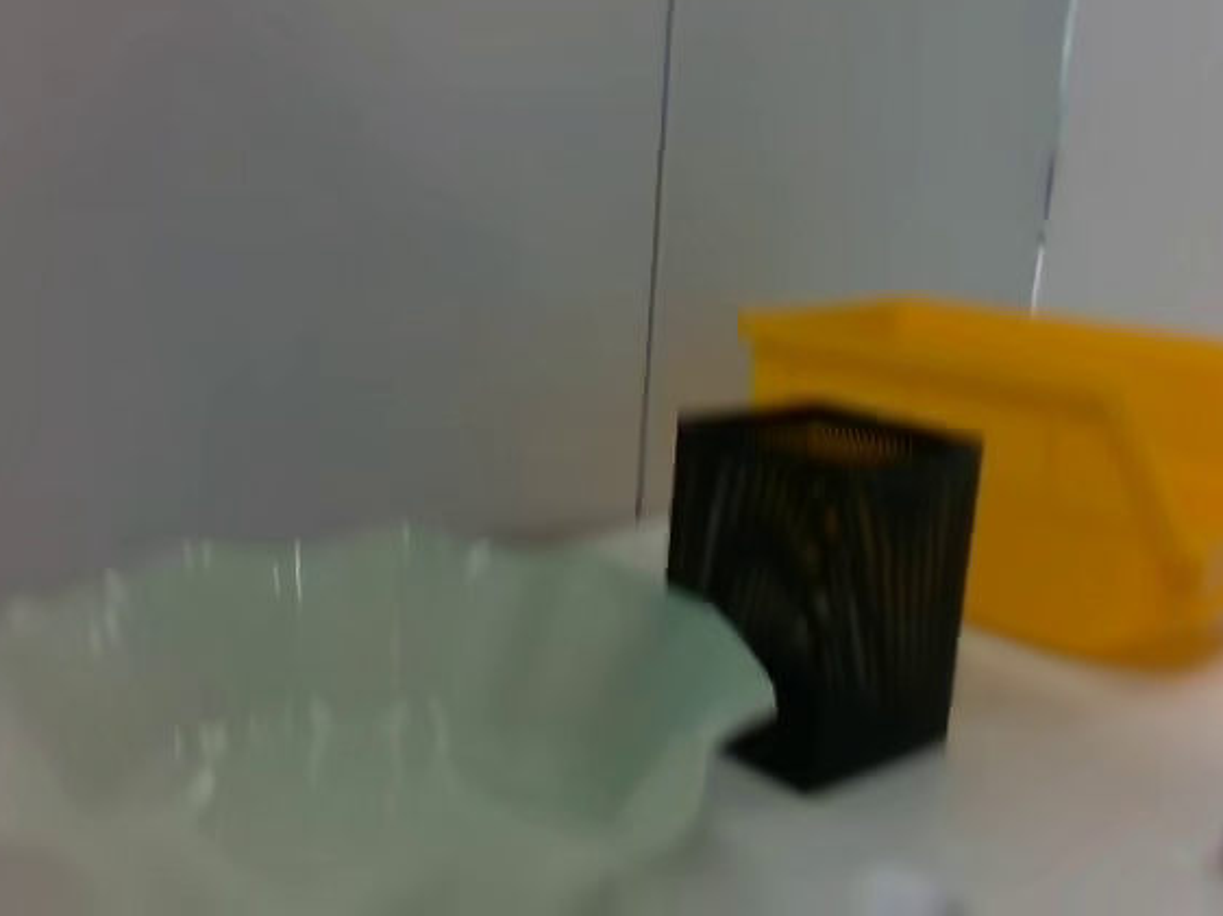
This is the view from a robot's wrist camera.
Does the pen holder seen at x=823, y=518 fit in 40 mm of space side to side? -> no
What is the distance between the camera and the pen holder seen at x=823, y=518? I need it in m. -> Somewhere near 0.386 m.
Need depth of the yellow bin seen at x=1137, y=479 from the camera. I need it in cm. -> 48.2 cm or so.
